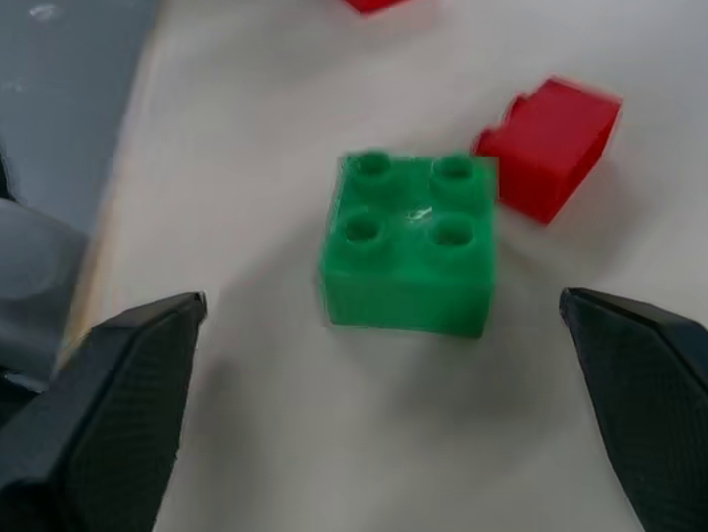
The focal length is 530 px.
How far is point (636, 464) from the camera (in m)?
0.077
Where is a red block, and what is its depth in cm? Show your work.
Location: (549, 142)
Edges: (509, 111), (588, 172)
Size in the image = √((588 - 509)² + (172 - 111)²) = 100 px
Real size ≈ 2.3 cm
Depth = focal length × real size / size in the image = 530 × 2.3 / 100 = 12.2 cm
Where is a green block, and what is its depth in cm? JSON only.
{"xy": [408, 257], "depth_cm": 9.6}
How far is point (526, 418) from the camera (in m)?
0.093
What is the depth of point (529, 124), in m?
0.118
